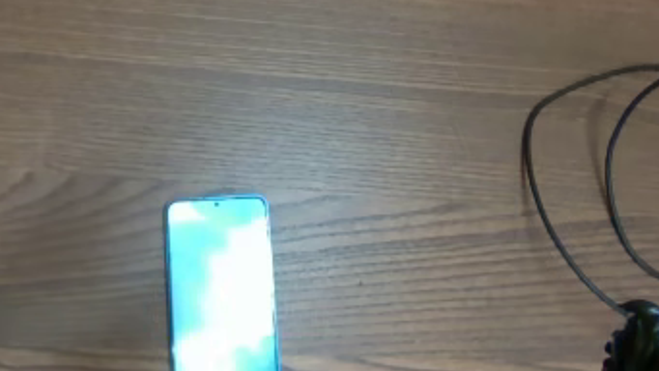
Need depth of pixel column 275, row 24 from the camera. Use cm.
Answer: Around 50.6 centimetres
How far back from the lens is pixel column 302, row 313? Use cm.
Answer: Around 47.8 centimetres
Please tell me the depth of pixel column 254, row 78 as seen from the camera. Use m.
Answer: Around 0.495 metres
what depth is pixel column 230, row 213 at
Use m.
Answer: Around 0.466 metres
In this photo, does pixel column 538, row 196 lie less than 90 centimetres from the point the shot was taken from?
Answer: Yes
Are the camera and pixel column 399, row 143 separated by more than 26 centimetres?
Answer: Yes
